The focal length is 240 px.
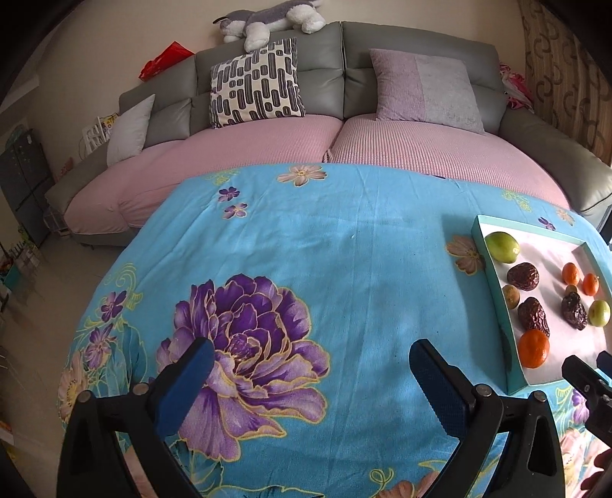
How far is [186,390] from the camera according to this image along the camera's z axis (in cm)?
7.4

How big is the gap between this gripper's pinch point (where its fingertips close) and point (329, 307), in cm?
9.5

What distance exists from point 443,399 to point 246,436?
0.499 ft

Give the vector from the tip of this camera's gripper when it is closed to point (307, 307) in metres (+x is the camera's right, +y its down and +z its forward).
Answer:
(-0.003, 0.001, 0.095)

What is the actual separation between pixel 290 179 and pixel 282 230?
0.136 metres

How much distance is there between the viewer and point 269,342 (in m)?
0.208

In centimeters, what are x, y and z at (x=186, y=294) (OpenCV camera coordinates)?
(-14.3, 2.8, 24.4)

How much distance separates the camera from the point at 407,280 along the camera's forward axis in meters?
0.236

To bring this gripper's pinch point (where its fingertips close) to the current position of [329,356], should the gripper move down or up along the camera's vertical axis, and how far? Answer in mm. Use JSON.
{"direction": "down", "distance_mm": 39}

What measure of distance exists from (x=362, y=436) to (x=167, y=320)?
228 mm

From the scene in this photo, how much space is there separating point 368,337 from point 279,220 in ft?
0.663

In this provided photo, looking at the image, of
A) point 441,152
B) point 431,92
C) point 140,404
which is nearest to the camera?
point 140,404

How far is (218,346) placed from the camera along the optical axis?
0.666 ft

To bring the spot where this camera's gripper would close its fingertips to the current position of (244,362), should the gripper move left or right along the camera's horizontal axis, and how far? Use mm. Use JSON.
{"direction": "left", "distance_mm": 59}

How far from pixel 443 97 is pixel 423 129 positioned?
7.83 inches

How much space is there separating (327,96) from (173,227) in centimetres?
83.4

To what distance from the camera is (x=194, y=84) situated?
0.865m

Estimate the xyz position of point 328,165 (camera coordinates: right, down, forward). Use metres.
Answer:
(0.035, -0.198, 0.413)

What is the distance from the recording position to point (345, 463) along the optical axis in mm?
129

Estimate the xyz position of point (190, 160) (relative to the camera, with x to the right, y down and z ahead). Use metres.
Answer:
(-0.361, -0.331, 0.585)

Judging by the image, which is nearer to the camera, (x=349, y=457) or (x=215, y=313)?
(x=349, y=457)

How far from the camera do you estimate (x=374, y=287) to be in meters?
0.235

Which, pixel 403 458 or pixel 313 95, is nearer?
pixel 403 458

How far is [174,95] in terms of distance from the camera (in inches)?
34.32

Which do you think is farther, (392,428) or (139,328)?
(139,328)

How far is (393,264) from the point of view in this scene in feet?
0.828

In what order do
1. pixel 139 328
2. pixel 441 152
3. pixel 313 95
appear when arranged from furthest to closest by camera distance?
pixel 313 95 > pixel 441 152 > pixel 139 328
